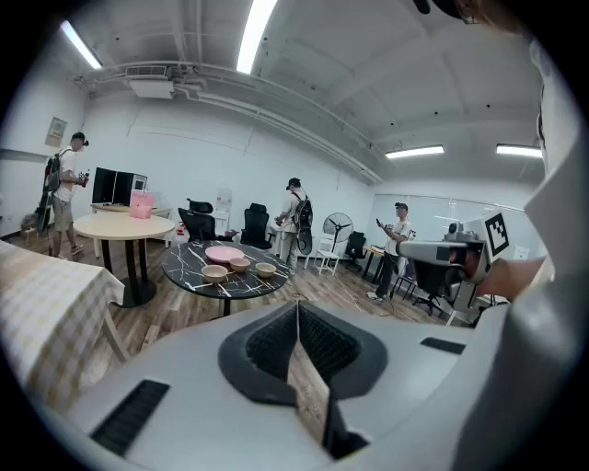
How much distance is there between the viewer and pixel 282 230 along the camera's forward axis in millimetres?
2177

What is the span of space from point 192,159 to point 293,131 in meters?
1.968

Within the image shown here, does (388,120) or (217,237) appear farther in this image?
(388,120)

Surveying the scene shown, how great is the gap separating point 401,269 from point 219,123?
168.29 inches

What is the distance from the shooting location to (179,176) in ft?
6.535

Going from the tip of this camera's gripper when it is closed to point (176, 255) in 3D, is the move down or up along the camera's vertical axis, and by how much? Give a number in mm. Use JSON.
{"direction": "down", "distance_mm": 67}

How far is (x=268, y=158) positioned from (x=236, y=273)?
2670 mm

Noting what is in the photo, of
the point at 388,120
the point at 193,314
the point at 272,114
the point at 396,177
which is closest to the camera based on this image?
the point at 193,314

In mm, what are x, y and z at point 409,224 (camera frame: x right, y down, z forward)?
(1774, -150, 1792)

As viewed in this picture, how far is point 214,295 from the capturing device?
47.4 centimetres

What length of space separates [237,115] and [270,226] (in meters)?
2.447

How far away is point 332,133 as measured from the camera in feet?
9.457

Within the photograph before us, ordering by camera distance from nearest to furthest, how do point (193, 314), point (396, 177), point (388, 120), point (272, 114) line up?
point (193, 314) → point (272, 114) → point (388, 120) → point (396, 177)

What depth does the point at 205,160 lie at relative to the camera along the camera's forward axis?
2151 millimetres

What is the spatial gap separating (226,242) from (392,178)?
453.2 cm

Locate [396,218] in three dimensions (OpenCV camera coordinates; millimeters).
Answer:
(2742, -436, 3248)

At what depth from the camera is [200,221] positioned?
134.5 centimetres

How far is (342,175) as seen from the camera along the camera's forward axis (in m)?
3.566

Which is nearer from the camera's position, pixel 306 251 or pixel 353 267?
pixel 306 251

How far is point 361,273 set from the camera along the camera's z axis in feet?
11.200

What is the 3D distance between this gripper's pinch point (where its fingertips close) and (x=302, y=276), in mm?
2497

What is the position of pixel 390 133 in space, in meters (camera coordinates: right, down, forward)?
(2.290, -2.410, 2.477)

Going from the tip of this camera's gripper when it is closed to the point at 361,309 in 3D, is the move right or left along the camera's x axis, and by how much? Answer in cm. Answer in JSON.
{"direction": "right", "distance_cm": 96.2}

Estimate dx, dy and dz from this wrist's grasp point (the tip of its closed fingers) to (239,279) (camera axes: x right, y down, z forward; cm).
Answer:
(-28.0, 16.9, 53.5)

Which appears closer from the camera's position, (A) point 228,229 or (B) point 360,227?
(A) point 228,229

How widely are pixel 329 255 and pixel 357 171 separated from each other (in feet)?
9.067

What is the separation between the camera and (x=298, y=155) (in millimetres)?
2918
